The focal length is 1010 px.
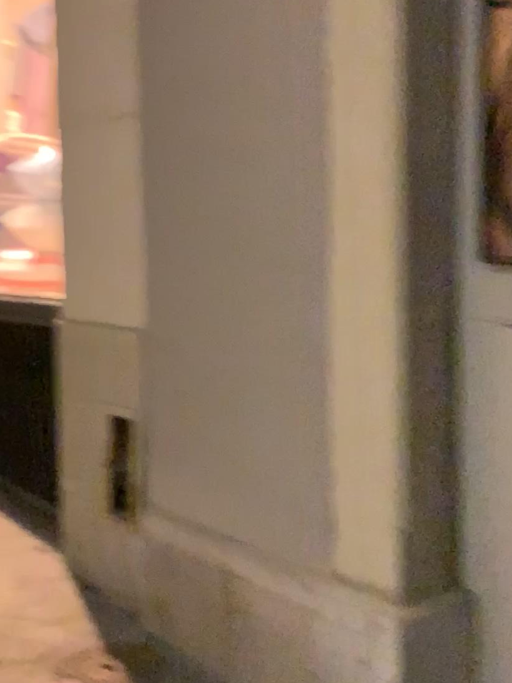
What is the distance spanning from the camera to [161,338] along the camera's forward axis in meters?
2.41

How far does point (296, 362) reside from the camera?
2.06 m

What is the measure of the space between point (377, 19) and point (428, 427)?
2.47 feet

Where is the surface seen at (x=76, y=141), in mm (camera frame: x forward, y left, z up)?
(2502, 453, 506)

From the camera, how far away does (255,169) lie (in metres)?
2.10

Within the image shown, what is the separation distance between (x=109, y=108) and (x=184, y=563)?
3.65ft

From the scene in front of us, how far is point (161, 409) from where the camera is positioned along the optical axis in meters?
2.46

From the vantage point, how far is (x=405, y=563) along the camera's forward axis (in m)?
1.93

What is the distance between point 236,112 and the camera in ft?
7.06

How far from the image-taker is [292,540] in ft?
6.93

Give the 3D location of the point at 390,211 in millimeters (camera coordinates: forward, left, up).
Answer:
(1889, -251, 242)

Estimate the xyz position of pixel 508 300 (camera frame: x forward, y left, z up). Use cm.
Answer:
(180, -44, 7)

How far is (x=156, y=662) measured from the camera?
235 cm

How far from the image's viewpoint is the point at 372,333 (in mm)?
1940
